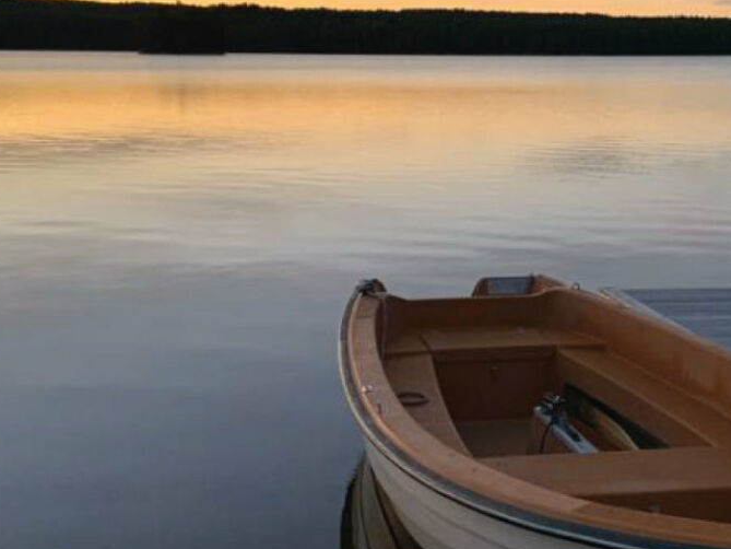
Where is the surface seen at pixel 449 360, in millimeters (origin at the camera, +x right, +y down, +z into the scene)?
(504, 517, 6928)

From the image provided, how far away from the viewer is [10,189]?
1951 cm

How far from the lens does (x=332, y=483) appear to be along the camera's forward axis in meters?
7.11

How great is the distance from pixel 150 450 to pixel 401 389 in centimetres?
208

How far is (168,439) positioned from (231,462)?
1.91 ft

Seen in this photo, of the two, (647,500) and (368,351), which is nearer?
(647,500)

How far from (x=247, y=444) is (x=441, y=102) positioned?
4250 cm

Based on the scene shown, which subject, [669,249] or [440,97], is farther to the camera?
[440,97]

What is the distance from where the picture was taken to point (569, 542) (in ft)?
12.9

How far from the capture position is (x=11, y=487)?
6.73 m

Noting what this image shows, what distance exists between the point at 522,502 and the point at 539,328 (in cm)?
361

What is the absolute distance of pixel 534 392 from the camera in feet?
23.1

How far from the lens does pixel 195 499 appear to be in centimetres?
672

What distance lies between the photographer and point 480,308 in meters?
7.65

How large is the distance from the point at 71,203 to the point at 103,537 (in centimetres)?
1277

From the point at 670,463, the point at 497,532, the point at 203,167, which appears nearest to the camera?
the point at 497,532

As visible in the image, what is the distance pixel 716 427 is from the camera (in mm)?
5656

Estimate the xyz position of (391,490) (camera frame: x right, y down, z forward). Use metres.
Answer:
(0.12, 0.98, 5.20)

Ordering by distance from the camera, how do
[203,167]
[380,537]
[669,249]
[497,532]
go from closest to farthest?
1. [497,532]
2. [380,537]
3. [669,249]
4. [203,167]

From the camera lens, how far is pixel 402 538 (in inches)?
243

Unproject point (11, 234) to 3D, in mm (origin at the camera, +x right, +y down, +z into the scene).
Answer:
(-4855, -550, 15314)

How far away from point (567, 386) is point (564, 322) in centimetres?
74

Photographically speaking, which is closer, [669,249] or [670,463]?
[670,463]
